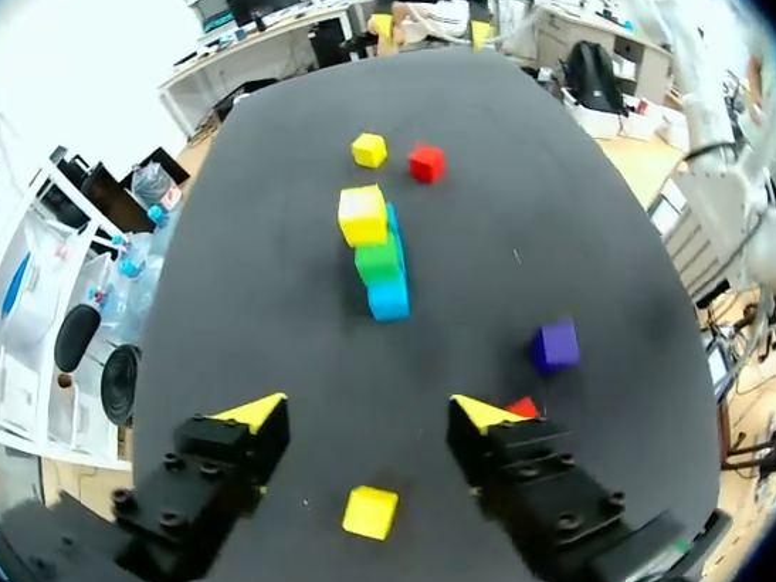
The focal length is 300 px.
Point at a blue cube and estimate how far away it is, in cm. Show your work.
Position in the image: (389, 298)
Edge pixels: (370, 302), (407, 296)
Size in pixels = sqrt((407 - 370)^2 + (302 - 296)^2) = 37 px
Real size ≈ 3.1 cm
Depth = focal length * real size / size in pixels = 300 * 3.1 / 37 = 25.1 cm
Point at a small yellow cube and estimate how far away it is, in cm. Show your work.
Position in the image: (361, 206)
Edge pixels: (359, 188), (365, 243)
Size in pixels = sqrt((365 - 359)^2 + (243 - 188)^2) = 55 px
Real size ≈ 4.3 cm
Depth = focal length * real size / size in pixels = 300 * 4.3 / 55 = 23.5 cm
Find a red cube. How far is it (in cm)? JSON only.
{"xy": [427, 159], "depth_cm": 31.1}
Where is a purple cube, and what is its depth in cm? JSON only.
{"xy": [556, 351], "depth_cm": 18.9}
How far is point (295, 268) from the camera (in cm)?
31.5
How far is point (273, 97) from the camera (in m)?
0.58
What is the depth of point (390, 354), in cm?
25.0
